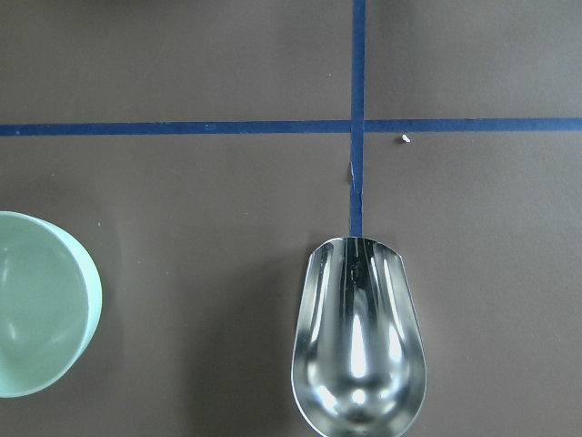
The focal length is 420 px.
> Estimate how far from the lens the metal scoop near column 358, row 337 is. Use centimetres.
Close to 31.8 centimetres.
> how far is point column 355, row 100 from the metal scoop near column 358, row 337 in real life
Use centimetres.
About 18.6 centimetres, straight-line.
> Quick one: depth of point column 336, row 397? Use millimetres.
Depth: 315 millimetres.
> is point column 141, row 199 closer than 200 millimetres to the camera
no
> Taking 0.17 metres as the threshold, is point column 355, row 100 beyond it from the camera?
yes
